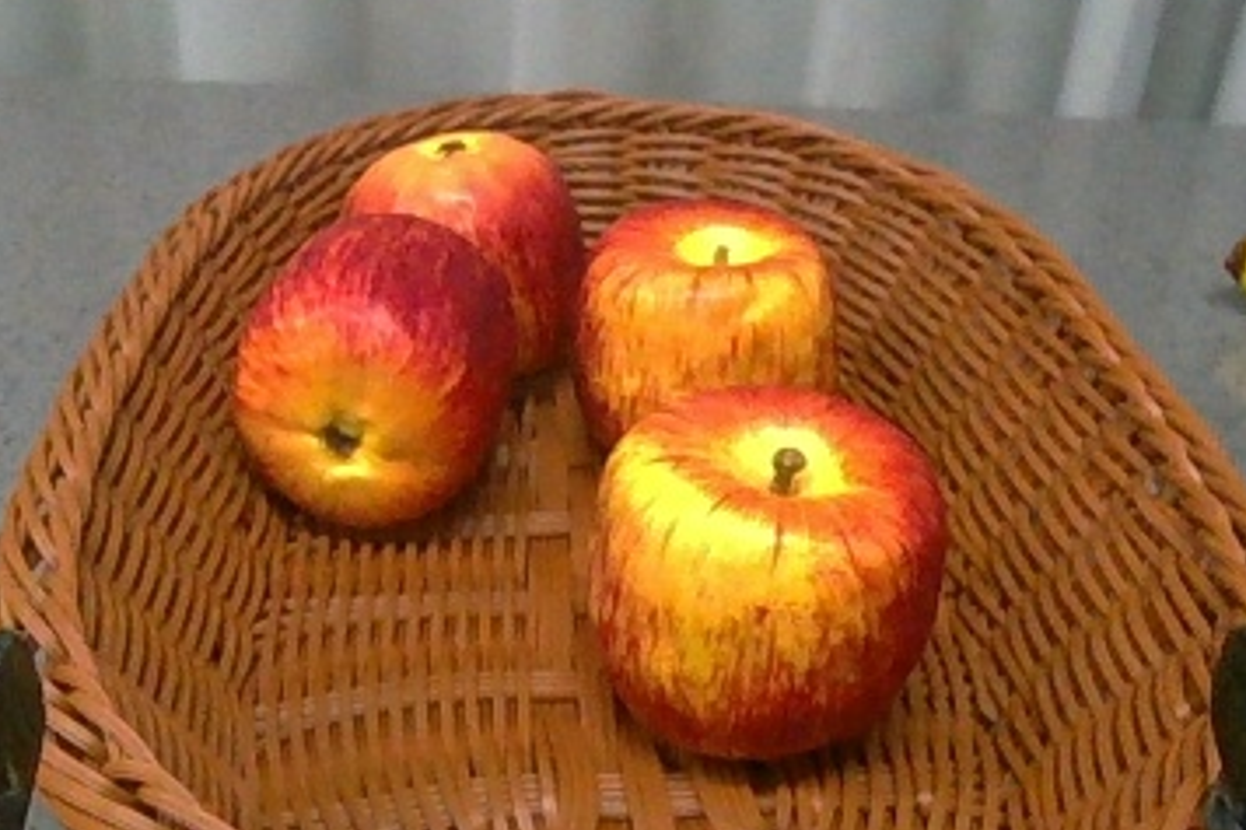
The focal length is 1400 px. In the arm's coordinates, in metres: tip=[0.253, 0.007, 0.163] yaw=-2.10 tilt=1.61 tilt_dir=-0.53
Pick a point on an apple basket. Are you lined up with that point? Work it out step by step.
Apple basket: pixel (344, 751)
Where the gripper would land if lowered straight down: below the picture
Gap right in the picture ≈ -0.033 m
Gap up in the picture ≈ 0.131 m
Picture right, in the arm's axes = (cos(yaw), sin(yaw)) = (cos(-2.10), sin(-2.10)) = (-0.505, -0.863)
Picture up, in the arm's axes = (-sin(yaw), cos(yaw)) = (0.863, -0.505)
Move = gap right * picture right + gap up * picture up = -0.033 * (-0.505, -0.863) + 0.131 * (0.863, -0.505) = (0.130, -0.038) m
Goal = tip + move = (0.253, 0.007) + (0.130, -0.038) = (0.383, -0.031) m
Distance to move = sqrt(0.130^2 + (-0.038)^2) = 0.135 m
Lined up (within 0.02 m)? 0.135 >= 0.02, so no
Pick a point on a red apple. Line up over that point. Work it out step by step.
Red apple: pixel (491, 183)
Where the gripper would land if lowered straight down: below the picture
Gap right in the picture ≈ -0.004 m
Gap up in the picture ≈ 0.272 m
Picture right, in the arm's axes = (cos(yaw), sin(yaw)) = (cos(-2.10), sin(-2.10)) = (-0.505, -0.863)
Picture up, in the arm's axes = (-sin(yaw), cos(yaw)) = (0.863, -0.505)
Move = gap right * picture right + gap up * picture up = -0.004 * (-0.505, -0.863) + 0.272 * (0.863, -0.505) = (0.237, -0.134) m
Goal = tip + move = (0.253, 0.007) + (0.237, -0.134) = (0.490, -0.127) m
Distance to move = sqrt(0.237^2 + (-0.134)^2) = 0.272 m
Lined up before the move (within 0.02 m)? 0.272 >= 0.02, so no
